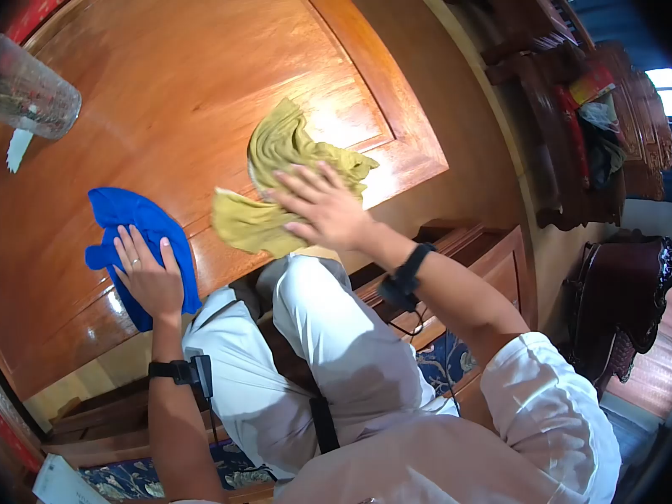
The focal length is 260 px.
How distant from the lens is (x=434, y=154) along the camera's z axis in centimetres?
46.1

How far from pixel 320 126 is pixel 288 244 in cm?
20.4

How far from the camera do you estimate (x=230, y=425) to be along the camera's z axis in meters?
0.370

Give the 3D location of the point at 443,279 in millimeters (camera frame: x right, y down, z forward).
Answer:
(137, 35, 309)

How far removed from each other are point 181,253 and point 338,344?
0.295m

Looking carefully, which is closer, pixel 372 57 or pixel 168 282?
pixel 168 282

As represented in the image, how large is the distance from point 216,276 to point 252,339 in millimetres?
202

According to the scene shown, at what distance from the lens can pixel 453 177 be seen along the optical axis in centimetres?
112.7

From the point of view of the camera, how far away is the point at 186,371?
0.293 m

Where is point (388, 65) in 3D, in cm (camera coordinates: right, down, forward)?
(11.2, -37.3, 41.3)

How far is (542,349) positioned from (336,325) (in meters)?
0.316

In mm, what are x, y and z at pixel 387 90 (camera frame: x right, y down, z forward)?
(103, -309, 421)

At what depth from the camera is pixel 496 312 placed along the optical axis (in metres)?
0.264

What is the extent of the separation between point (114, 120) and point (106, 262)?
257 mm

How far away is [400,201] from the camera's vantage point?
3.490 feet

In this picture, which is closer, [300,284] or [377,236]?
[377,236]

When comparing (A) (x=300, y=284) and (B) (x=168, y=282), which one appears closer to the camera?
(B) (x=168, y=282)

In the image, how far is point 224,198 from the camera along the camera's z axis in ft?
1.202

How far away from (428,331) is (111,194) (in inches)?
28.33

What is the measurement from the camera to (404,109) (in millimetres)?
435

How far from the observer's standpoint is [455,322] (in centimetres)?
30.0
